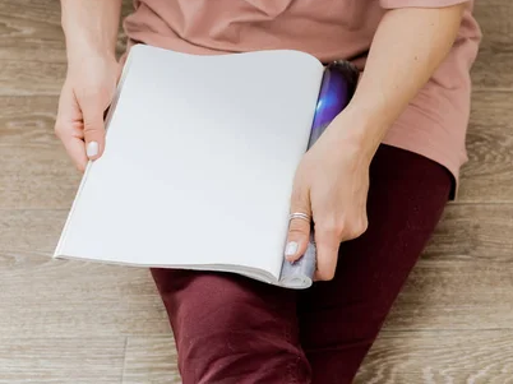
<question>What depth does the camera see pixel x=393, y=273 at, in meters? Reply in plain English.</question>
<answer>From the viewpoint of this photo, pixel x=393, y=273 is 1.428m away.</answer>
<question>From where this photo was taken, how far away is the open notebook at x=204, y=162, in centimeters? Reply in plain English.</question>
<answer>From the lens, the open notebook at x=204, y=162 is about 133.9cm away.</answer>
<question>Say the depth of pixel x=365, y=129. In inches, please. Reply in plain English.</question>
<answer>The z-distance from the camera to pixel x=365, y=129 is 52.6in.</answer>
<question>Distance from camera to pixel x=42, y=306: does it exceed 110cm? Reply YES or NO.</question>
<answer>YES</answer>
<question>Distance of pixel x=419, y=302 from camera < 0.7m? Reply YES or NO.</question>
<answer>NO</answer>
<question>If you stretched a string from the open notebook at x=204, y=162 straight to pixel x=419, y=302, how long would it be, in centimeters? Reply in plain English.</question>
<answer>The direct distance between the open notebook at x=204, y=162 and pixel x=419, y=302 works out to 37.5cm.</answer>
